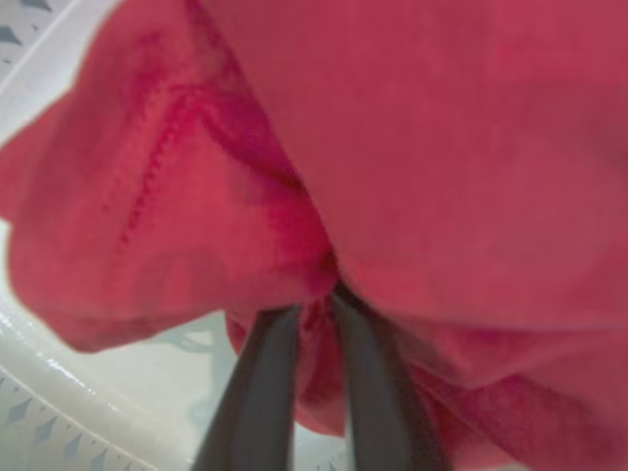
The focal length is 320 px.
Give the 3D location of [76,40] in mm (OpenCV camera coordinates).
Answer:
(-74, -60, 96)

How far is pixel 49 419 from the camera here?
12.9 cm

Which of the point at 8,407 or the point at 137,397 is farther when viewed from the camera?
the point at 137,397

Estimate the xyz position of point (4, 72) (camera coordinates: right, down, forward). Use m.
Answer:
(-0.094, -0.049, 0.093)

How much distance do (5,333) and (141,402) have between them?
0.062m

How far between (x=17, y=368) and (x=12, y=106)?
10.0cm

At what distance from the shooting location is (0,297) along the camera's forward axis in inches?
4.98

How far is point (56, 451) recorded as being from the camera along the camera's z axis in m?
0.125

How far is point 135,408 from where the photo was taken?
0.486 feet

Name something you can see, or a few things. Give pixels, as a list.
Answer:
- clothing (464,163)

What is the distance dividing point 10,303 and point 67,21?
109 mm

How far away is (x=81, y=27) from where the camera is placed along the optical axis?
0.310ft

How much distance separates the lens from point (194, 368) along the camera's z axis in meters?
0.148

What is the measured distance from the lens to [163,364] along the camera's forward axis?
146mm

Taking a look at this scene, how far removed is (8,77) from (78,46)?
0.075 ft

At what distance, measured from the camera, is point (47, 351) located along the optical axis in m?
0.135
